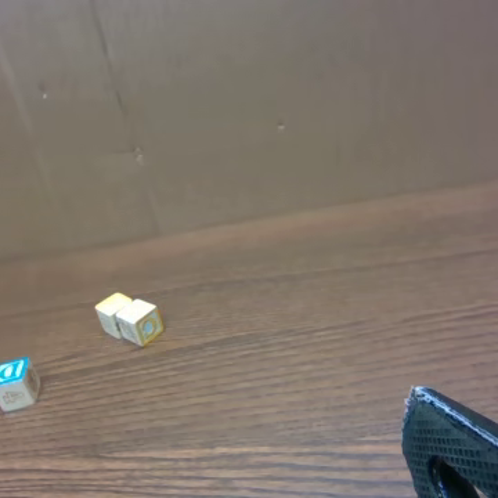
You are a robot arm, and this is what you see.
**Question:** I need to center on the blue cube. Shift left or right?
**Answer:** Left, no doubt.

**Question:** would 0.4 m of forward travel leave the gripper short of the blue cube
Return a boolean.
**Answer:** false

